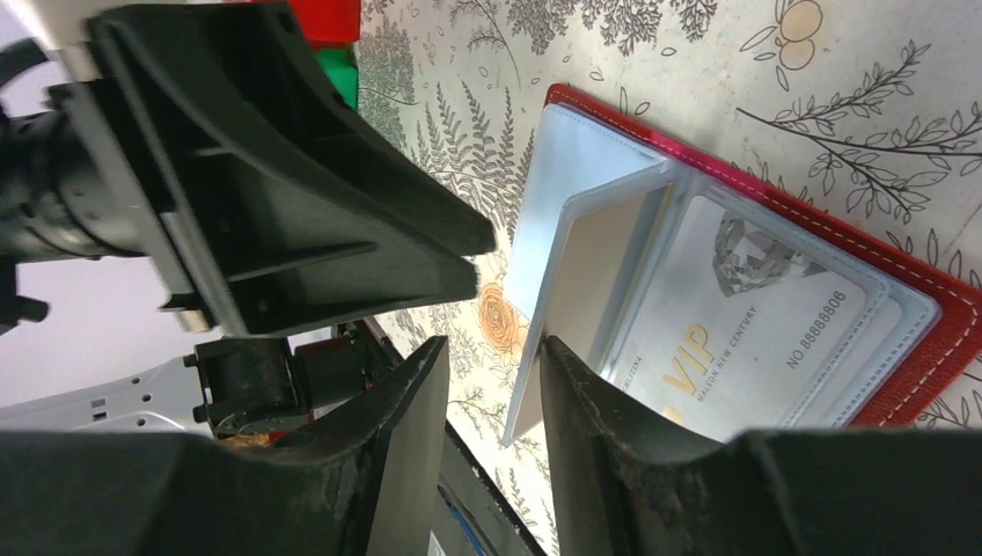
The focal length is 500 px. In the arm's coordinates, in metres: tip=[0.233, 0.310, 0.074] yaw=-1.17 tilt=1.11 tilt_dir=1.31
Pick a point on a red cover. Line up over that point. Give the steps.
Red cover: at (950, 346)
Going straight down, the gripper lands at: (598, 318)
Offset right in the image ≈ 0.084 m
Offset up in the image ≈ 0.014 m (as if seen from straight overhead; perspective puts the point's pixel below the landing spot)
Image right, in the arm's axes = (cos(yaw), sin(yaw)) = (cos(-1.17), sin(-1.17)) = (0.390, -0.921)
Image up, in the arm's axes = (-sin(yaw), cos(yaw)) = (0.921, 0.390)
Move = offset right × image right + offset up × image up = 0.084 × (0.390, -0.921) + 0.014 × (0.921, 0.390) = (0.046, -0.072) m
New position = tip + move = (0.233, 0.310) + (0.046, -0.072) = (0.279, 0.238) m
Length of the move = √(0.046² + (-0.072)²) = 0.085 m
Lined up before the move (within 0.02 m)? 0.085 ≥ 0.02, so no
